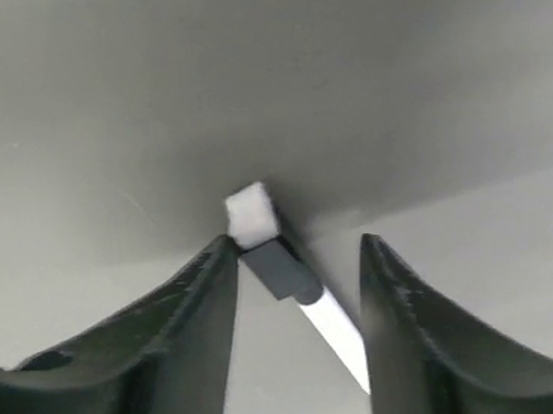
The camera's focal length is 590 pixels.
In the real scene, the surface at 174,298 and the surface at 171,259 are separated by 5.0 cm, point to point.
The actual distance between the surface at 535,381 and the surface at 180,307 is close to 5.7 cm.
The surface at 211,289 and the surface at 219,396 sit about 2.4 cm from each other.
